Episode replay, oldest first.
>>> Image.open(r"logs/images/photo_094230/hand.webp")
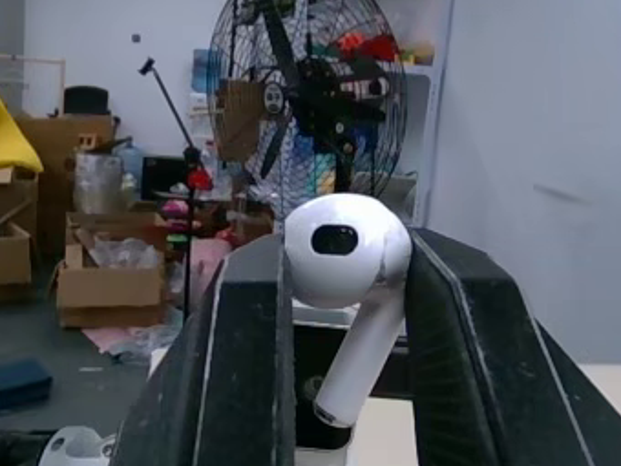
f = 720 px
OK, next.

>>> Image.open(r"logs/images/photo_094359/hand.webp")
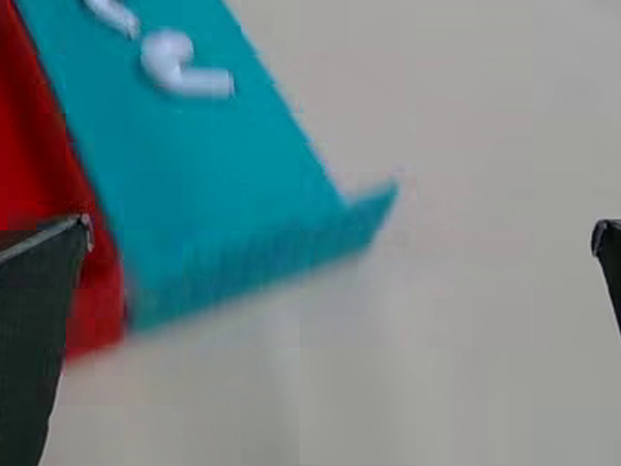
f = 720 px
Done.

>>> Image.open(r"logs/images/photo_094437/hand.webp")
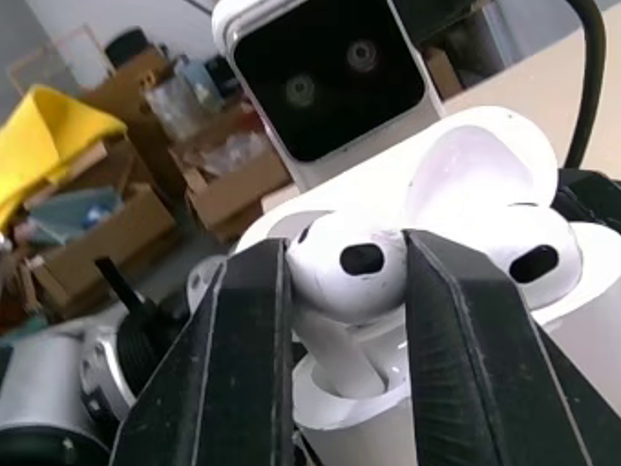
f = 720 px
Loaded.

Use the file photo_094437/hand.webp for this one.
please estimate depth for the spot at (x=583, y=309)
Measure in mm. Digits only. 116
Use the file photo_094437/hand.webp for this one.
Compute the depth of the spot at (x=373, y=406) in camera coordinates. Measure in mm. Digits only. 113
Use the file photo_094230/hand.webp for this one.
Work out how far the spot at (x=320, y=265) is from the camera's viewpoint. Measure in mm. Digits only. 99
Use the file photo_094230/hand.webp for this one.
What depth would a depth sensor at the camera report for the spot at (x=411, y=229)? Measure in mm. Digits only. 103
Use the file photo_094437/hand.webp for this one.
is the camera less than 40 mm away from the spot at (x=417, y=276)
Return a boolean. False
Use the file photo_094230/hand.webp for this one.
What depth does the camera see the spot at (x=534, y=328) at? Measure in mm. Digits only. 73
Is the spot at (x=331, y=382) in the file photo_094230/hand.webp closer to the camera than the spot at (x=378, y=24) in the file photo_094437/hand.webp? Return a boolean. True
